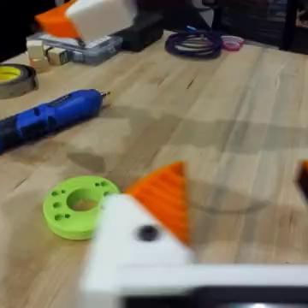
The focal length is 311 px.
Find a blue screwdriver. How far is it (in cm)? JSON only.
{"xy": [38, 120], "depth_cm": 46.4}
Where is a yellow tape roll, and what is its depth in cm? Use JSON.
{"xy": [2, 78], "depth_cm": 61.0}
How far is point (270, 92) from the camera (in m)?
0.666
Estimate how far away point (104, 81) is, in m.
0.657
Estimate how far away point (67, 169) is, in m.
0.430
